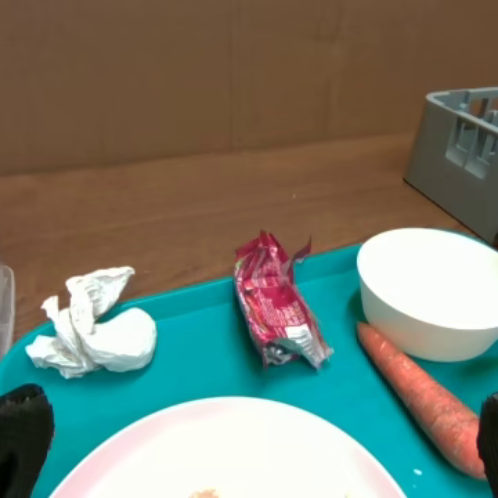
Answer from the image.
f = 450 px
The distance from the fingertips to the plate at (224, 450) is 173 millimeters.
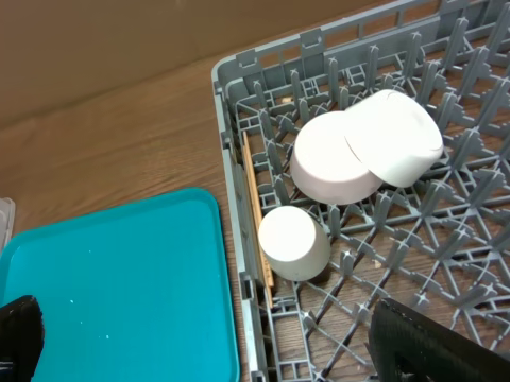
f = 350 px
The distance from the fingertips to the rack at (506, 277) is 409 millimeters.
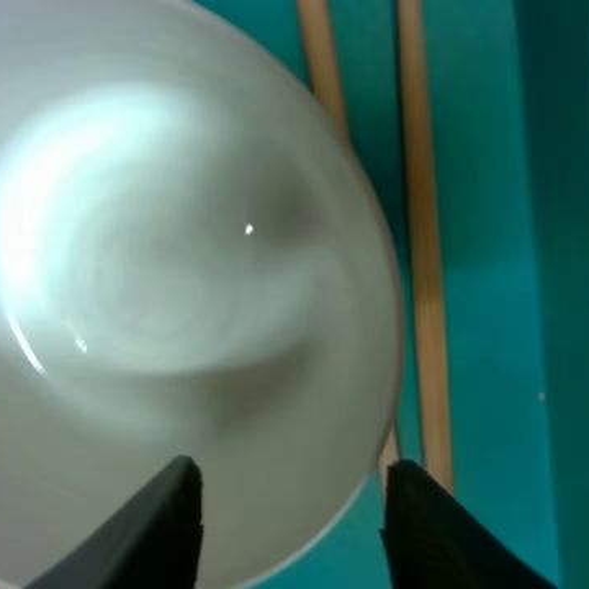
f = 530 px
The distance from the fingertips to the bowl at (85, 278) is 77 millimeters.
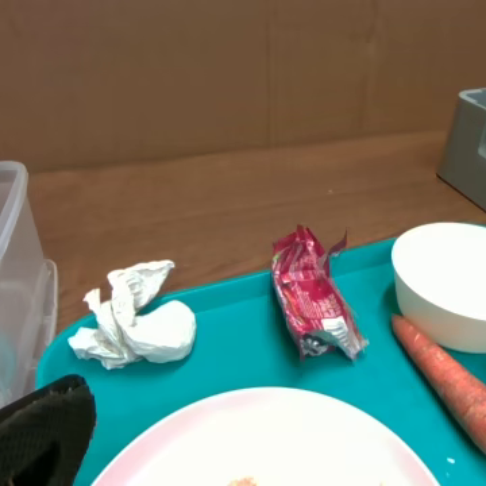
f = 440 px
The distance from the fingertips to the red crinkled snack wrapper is 252 millimeters.
